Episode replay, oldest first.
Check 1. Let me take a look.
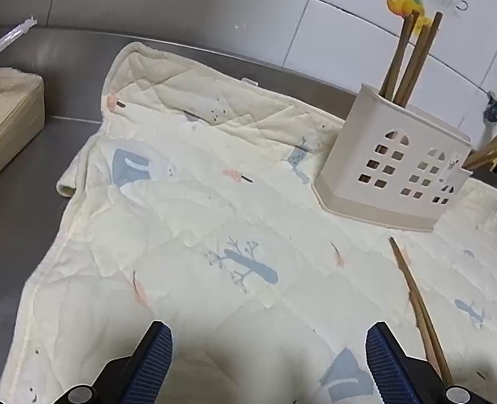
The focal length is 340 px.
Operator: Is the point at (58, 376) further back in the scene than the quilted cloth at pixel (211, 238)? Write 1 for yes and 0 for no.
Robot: 0
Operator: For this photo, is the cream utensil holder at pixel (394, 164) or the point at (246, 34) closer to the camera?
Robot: the cream utensil holder at pixel (394, 164)
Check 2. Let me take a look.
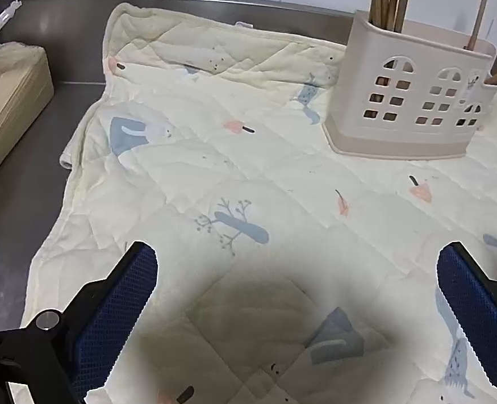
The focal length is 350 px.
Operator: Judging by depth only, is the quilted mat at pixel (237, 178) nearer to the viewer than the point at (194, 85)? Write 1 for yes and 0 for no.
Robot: 1
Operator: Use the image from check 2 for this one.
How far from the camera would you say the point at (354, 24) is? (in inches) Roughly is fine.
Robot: approx. 12 inches
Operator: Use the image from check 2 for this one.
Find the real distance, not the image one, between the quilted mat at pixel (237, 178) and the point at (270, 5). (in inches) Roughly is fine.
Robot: approx. 9 inches
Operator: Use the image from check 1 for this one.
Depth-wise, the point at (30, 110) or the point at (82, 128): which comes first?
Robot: the point at (30, 110)
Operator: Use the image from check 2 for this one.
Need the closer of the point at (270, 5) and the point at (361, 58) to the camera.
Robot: the point at (361, 58)
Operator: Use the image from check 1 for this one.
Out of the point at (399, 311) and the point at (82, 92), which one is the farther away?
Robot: the point at (82, 92)
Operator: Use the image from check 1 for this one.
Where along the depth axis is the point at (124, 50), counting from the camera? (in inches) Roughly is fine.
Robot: approx. 14 inches
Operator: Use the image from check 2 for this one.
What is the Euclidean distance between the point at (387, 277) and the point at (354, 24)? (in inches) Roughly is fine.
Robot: approx. 9 inches
